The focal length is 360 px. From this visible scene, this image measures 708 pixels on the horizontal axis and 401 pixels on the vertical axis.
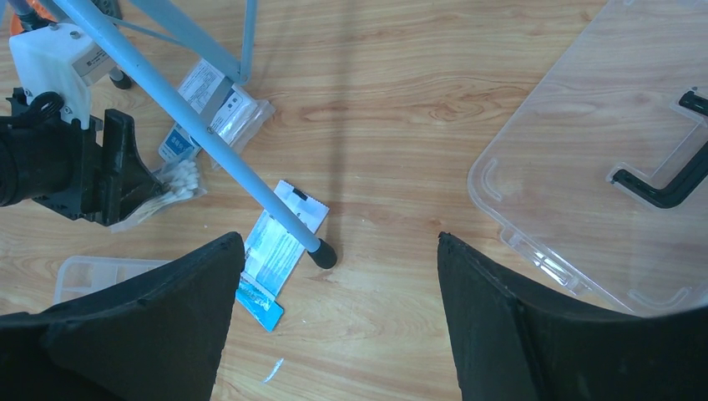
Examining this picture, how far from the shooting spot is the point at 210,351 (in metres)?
0.115

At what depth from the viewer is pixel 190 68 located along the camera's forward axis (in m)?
0.421

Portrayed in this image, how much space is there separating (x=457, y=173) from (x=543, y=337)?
25.3 cm

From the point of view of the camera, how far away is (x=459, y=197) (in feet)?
0.992

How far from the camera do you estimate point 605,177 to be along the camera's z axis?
0.889 ft

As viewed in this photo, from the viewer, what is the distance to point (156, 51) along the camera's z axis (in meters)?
0.444

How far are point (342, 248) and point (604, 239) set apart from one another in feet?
0.678

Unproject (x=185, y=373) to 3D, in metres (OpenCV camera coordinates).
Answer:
(-0.046, 0.049, 0.099)

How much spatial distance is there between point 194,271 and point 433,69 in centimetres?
29.1

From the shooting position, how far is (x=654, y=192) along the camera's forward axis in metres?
0.240

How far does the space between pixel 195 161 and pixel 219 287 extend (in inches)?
12.12

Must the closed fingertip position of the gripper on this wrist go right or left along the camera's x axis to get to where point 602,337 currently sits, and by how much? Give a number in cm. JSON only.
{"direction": "right", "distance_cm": 4.1}

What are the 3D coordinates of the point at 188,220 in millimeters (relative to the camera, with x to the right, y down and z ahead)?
(-175, 24, 386)

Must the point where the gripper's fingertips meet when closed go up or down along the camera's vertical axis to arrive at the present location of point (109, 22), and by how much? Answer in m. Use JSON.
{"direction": "up", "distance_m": 0.110}

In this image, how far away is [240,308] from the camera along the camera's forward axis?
0.348m

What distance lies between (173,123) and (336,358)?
0.317 m

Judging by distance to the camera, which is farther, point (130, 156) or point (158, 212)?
point (158, 212)

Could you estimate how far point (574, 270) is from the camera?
267 mm

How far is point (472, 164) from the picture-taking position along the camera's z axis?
0.303 metres

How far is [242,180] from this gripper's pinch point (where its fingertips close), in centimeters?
12.6

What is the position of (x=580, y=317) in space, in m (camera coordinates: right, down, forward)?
(0.040, 0.021, 0.061)

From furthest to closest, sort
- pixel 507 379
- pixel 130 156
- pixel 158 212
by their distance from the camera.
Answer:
1. pixel 158 212
2. pixel 130 156
3. pixel 507 379

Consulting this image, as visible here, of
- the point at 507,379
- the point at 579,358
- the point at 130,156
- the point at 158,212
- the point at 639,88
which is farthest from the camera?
the point at 158,212

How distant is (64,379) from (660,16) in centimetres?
40.3

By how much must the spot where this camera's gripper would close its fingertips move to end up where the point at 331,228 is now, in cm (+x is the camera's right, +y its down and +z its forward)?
(-1.1, 1.0, 18.4)

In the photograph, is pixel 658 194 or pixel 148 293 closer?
pixel 148 293
